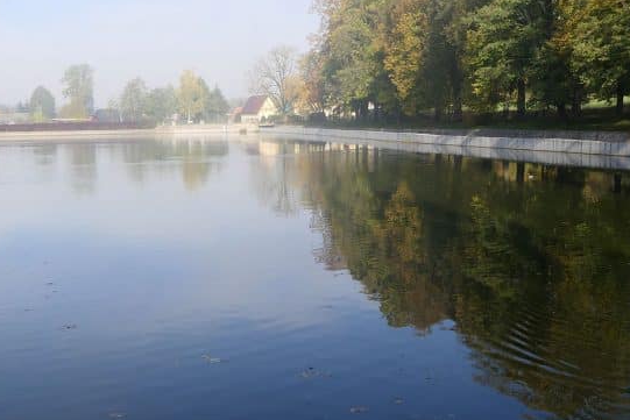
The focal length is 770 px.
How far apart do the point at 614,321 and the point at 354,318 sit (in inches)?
177

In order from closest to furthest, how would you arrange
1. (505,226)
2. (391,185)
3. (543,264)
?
1. (543,264)
2. (505,226)
3. (391,185)

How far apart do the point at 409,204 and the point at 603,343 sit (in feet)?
60.2

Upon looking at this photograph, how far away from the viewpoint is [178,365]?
11.7 m

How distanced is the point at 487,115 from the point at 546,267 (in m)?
60.6

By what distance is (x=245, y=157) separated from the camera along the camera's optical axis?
67.6 metres

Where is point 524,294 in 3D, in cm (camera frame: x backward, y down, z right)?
(-1552, 170, 419)

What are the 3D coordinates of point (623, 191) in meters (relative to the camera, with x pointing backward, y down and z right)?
(-32.59, -0.78, 12.93)

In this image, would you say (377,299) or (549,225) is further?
(549,225)

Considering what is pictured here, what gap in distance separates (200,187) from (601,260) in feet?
80.5

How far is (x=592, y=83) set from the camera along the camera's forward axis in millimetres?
50762

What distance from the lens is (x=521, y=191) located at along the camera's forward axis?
33598 millimetres

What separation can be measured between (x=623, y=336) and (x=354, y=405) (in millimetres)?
5114

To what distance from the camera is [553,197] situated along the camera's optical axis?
31313 millimetres

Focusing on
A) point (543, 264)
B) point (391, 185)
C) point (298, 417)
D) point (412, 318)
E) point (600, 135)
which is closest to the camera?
point (298, 417)

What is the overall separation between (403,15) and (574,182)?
148 feet

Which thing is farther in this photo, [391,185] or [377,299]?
[391,185]

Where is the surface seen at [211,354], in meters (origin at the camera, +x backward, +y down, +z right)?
(-12.24, 2.29, -1.64)

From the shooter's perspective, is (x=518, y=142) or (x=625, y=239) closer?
(x=625, y=239)

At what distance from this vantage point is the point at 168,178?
44.9m

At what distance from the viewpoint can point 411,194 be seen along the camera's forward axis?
33687 mm

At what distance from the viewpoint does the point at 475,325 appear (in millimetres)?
13630

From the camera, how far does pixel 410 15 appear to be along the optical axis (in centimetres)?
7606
